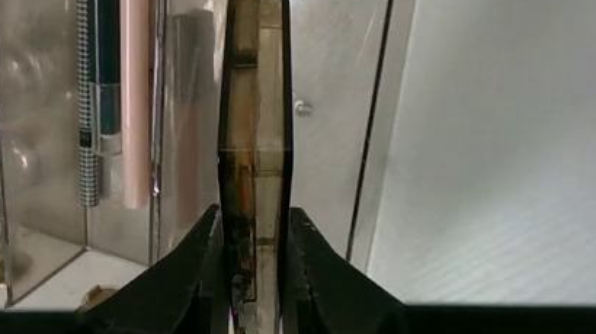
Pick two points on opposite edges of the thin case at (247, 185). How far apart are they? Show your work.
Actual span ≈ 1.4 cm
Endpoints: (218, 185), (291, 185)
Span in pixels = 291 - 218 = 73 px
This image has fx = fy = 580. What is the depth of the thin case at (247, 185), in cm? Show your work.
Distance = focal length * actual span / span in pixels = 580 * 1.4 / 73 = 11.1 cm
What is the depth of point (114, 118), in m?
0.278
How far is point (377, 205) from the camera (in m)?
0.253
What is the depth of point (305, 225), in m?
0.125
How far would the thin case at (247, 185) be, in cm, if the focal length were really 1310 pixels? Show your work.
Distance = focal length * actual span / span in pixels = 1310 * 1.4 / 73 = 25.1 cm
